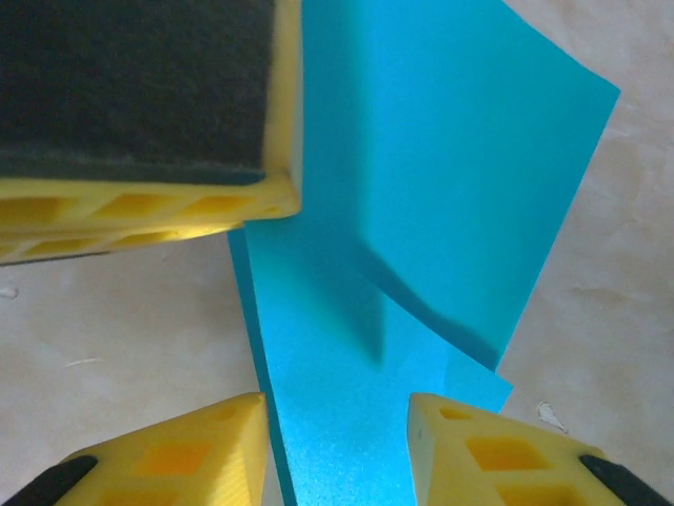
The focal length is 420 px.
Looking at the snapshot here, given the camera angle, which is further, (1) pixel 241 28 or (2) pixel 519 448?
(2) pixel 519 448

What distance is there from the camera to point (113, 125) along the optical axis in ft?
0.107

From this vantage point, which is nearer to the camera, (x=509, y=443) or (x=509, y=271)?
(x=509, y=443)

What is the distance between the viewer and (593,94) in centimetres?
16.0

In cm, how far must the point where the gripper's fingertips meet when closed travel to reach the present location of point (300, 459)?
3.1

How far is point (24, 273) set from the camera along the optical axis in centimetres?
12.9

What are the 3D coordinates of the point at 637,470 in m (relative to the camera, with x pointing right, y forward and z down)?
(0.101, 0.138, 0.072)

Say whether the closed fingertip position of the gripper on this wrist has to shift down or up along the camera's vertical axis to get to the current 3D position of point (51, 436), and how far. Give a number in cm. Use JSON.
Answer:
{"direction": "down", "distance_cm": 1.8}

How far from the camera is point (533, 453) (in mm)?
67

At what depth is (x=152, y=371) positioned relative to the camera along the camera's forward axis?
12.9 cm

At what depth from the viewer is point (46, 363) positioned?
12.6 centimetres

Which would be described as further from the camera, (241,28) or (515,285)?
(515,285)

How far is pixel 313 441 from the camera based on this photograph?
0.115m

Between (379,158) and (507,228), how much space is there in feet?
0.169

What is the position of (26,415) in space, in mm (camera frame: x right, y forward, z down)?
(-93, 123, 47)

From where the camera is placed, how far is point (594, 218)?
6.05 inches

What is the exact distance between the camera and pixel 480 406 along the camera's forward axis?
128 millimetres

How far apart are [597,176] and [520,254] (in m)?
0.047

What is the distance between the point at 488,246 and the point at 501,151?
3.5 centimetres

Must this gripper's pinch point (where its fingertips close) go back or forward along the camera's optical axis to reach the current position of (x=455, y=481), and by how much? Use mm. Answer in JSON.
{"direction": "back", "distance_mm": 32}

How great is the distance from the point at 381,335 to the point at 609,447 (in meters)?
0.092

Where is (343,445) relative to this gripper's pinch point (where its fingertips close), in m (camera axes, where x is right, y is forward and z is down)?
(0.001, 0.024, 0.018)

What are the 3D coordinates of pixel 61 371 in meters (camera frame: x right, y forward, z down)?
(-0.085, 0.126, 0.035)

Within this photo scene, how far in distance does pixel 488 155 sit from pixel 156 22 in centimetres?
13.1

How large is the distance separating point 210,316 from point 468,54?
5.09 inches

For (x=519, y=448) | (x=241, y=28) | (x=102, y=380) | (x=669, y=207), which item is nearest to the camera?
(x=241, y=28)

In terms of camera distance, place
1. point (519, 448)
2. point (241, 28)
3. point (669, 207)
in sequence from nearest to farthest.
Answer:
point (241, 28)
point (519, 448)
point (669, 207)
